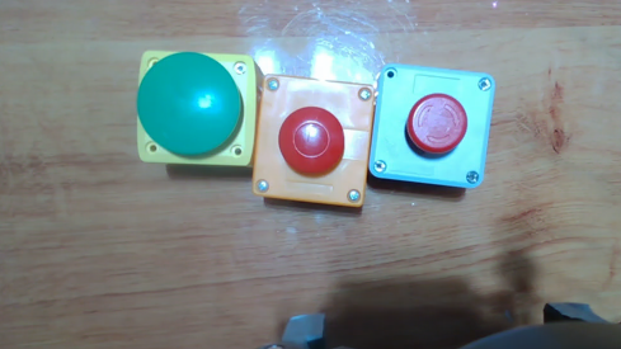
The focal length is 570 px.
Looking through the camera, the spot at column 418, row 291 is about 0.426 m away.
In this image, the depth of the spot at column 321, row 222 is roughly 0.429 m.
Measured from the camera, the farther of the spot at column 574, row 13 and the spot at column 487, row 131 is the spot at column 574, row 13.
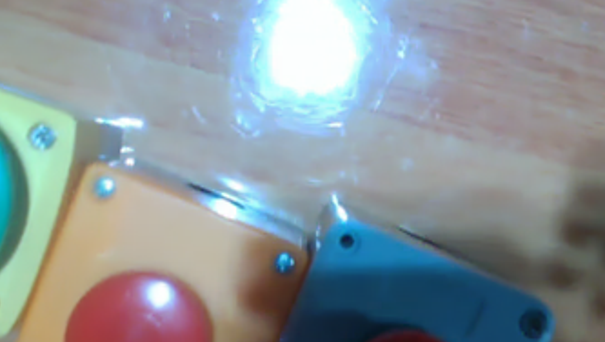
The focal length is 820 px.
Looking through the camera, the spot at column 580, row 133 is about 0.310 m away.
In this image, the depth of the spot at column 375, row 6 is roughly 0.308 m.
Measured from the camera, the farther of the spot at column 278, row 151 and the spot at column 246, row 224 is the spot at column 278, row 151.
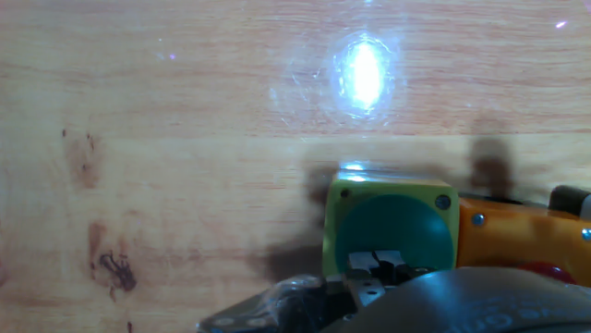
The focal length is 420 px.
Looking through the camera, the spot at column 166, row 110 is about 0.307 m away.
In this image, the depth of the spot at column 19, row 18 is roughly 0.309 m.
